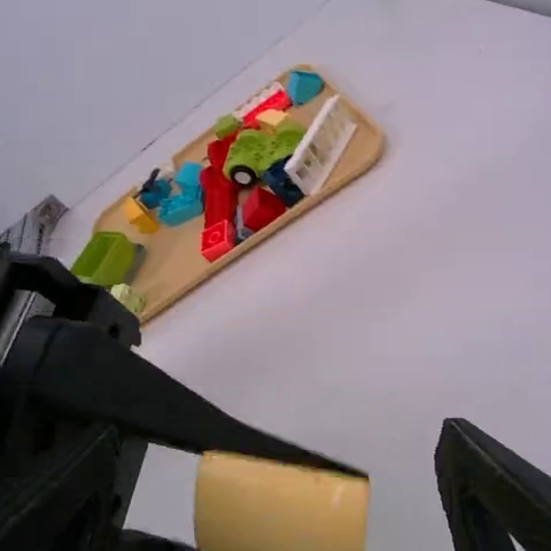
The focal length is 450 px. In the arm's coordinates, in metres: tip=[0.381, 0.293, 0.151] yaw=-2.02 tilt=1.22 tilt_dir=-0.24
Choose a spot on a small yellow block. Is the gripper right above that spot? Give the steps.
Small yellow block: at (282, 505)
Going straight down, the gripper lands at: (306, 461)
Error right in the image ~ 0.002 m
Error up in the image ~ -0.013 m
Image right, in the arm's axes = (cos(yaw), sin(yaw)) = (cos(-2.02), sin(-2.02)) = (-0.434, -0.901)
Image up, in the arm's axes = (-sin(yaw), cos(yaw)) = (0.901, -0.434)
Move = error right * image right + error up * image up = 0.002 * (-0.434, -0.901) + (-0.013) * (0.901, -0.434) = (-0.013, 0.004) m
New position = tip + move = (0.381, 0.293) + (-0.013, 0.004) = (0.368, 0.297) m
Length of the move = sqrt((-0.013)**2 + 0.004**2) = 0.014 m
Lined up (within 0.02 m)? 0.014 < 0.02, so yes
